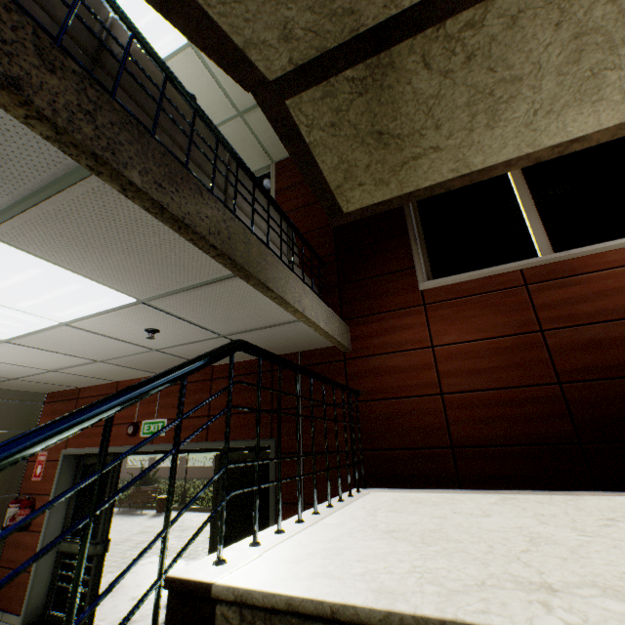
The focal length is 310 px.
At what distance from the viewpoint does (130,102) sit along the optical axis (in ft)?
5.90

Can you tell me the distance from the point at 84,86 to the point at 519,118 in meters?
3.62

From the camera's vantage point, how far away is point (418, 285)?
11.8 ft

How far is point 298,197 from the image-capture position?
197 inches

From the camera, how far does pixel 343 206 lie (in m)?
4.12

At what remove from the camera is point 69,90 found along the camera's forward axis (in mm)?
1104

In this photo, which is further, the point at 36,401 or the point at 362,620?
the point at 36,401

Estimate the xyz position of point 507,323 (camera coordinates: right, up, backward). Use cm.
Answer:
(197, -11, -316)

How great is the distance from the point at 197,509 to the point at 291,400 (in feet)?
49.5

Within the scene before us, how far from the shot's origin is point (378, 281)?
391 cm

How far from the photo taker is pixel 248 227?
102 inches

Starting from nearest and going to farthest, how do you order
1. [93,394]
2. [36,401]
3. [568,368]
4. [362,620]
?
1. [362,620]
2. [568,368]
3. [93,394]
4. [36,401]

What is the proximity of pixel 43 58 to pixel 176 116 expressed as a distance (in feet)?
4.10

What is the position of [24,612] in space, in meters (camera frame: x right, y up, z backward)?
(-4.07, -4.25, -4.42)

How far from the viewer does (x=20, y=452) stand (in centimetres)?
75

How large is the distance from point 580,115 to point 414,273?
7.04 feet

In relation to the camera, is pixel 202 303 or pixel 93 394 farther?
pixel 93 394

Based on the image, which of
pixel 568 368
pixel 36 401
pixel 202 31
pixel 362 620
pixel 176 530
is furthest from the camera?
pixel 176 530

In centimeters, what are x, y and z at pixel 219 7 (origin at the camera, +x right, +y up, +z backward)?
(-55, 181, -185)

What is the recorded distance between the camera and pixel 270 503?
3.51 metres

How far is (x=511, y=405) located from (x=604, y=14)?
317cm

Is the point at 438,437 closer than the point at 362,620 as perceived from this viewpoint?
No

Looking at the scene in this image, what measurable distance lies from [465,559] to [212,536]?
12.4 ft
